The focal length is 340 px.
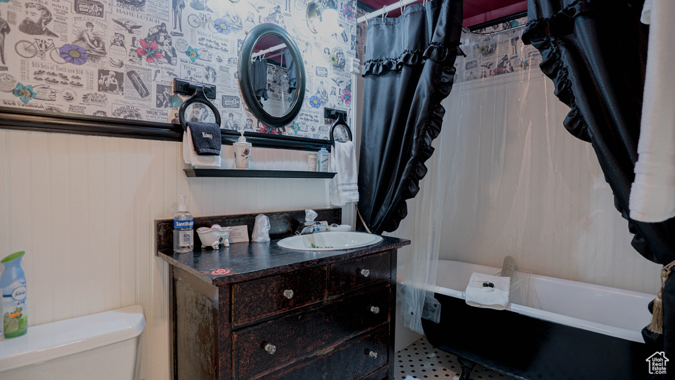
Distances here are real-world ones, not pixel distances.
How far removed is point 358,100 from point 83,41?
1578 millimetres

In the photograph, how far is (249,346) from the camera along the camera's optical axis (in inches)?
48.2

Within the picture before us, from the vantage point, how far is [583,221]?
7.65 ft

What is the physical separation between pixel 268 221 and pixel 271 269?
0.58 metres

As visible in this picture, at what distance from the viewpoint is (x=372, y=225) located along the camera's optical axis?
2.22 meters

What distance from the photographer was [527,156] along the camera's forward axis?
2.53 m

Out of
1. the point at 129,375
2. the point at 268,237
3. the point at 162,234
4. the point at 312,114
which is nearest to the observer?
the point at 129,375

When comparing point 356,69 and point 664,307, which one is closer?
point 664,307

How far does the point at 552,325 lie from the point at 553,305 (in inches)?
29.9

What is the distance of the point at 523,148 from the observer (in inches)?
100

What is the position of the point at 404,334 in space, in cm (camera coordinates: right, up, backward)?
(51, -109, -261)

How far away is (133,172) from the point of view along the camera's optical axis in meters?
1.44

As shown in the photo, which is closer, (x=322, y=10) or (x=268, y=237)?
(x=268, y=237)

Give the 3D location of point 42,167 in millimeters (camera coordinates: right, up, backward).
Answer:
(-1068, 82, -1247)

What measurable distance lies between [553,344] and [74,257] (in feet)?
7.24

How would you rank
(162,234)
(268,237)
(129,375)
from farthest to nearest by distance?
1. (268,237)
2. (162,234)
3. (129,375)

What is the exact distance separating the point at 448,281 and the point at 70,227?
8.17ft

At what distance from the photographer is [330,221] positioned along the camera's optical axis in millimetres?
2166

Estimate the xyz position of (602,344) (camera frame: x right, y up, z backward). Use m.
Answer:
(1.23, -0.72, -1.60)

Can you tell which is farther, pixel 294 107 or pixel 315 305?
pixel 294 107

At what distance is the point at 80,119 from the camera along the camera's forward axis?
4.30 feet

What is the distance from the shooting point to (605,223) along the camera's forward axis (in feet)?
7.39

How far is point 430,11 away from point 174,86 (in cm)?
143
